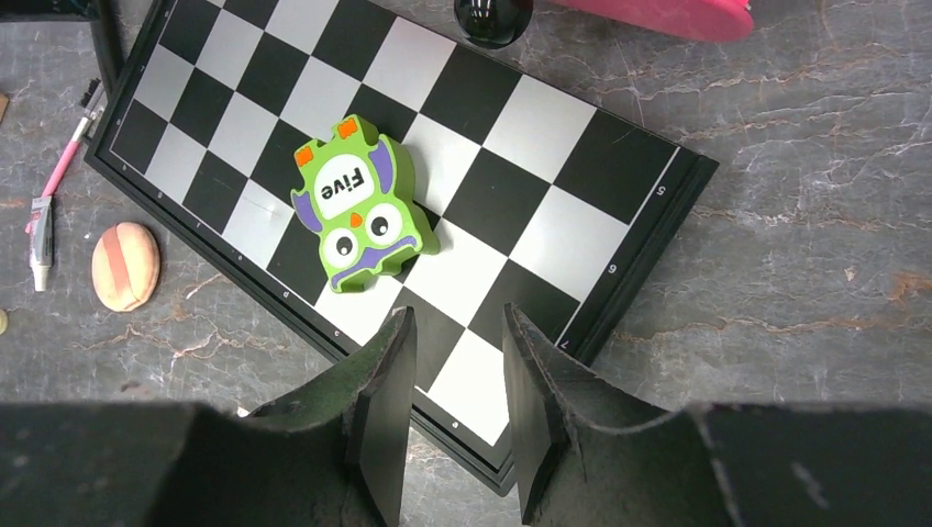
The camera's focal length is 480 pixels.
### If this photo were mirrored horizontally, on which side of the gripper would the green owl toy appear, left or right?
Right

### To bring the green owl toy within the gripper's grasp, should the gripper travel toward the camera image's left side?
Yes

